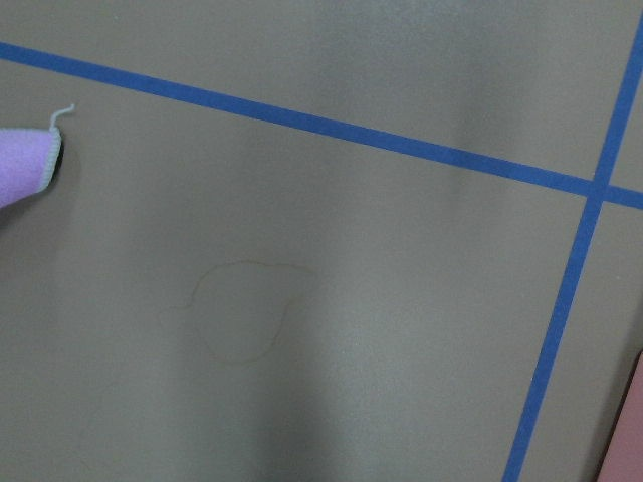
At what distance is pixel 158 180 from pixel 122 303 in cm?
8.4

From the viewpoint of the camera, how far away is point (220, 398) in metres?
0.30

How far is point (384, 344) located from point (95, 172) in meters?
0.21

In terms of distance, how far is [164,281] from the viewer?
299mm

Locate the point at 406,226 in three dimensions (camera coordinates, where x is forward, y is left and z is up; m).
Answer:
(0.288, -0.052, 0.008)

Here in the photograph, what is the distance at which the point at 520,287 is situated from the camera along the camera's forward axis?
28.8 centimetres

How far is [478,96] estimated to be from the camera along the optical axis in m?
0.28

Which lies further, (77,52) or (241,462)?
(241,462)

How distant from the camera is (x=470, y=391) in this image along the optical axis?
296 millimetres

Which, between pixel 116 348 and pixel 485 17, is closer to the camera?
pixel 485 17

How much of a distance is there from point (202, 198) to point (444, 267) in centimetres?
15.8

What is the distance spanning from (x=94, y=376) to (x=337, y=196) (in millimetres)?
200

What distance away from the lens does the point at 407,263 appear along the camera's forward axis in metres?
0.29

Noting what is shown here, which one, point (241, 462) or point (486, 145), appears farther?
point (241, 462)

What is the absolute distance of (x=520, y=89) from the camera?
0.28 meters

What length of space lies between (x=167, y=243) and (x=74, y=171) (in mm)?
74

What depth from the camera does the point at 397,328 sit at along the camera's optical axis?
0.966ft

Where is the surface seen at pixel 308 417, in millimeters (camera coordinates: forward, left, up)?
(303, 9, -116)

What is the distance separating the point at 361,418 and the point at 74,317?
0.20 metres

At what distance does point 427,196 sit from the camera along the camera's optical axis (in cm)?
28.6

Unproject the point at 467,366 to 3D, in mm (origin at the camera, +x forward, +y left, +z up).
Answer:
(294, -92, -80)
